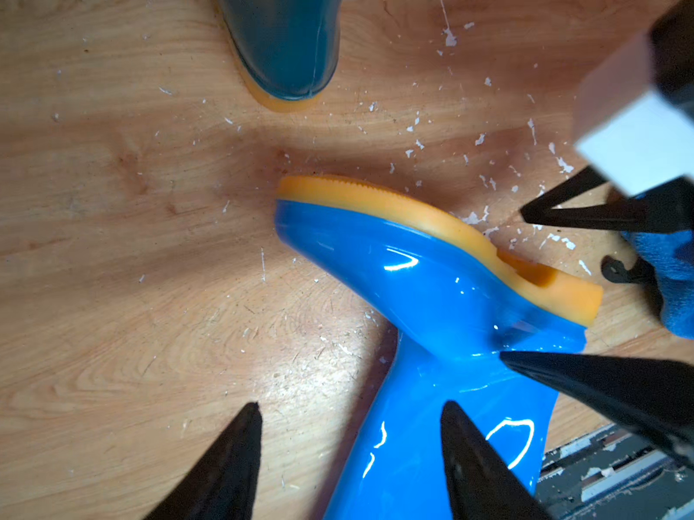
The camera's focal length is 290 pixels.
Q1. How much depth separates the point at 564,296 from the point at 169,312?
A1. Roughly 33 millimetres

Q2. Depth-wise, which is further back, the point at 494,183 or the point at 12,181?
A2. The point at 494,183

Q3. Which has the larger distance to the camera, the point at 197,362 or the point at 447,196?
A3. The point at 447,196

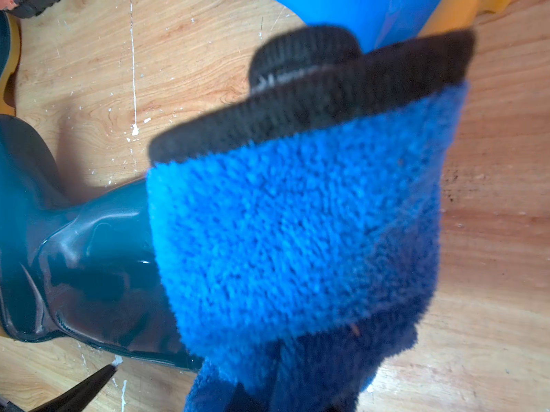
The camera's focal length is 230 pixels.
Q4. How much depth separates the point at 494,39 from the point at 83,188?
A4. Roughly 174 millimetres

Q5. Depth-wise, which is further back, the point at 73,183 or the point at 465,239?
A5. The point at 73,183

